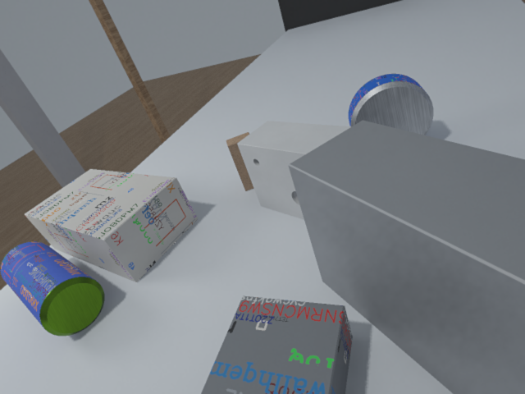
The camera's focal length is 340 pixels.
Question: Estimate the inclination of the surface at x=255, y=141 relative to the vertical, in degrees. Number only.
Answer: 89

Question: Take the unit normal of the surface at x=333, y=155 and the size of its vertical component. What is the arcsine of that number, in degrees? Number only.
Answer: 90

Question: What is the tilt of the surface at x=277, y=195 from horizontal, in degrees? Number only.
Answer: 90

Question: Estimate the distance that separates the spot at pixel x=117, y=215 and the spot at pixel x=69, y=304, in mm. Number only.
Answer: 90

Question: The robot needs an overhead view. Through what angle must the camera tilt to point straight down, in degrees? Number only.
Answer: 57

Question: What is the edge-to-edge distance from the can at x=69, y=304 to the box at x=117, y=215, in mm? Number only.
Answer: 12

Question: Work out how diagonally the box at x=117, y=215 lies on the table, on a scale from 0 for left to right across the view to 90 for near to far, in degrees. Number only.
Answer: 32

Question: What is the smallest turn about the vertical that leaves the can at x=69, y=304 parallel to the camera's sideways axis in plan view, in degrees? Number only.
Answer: 38

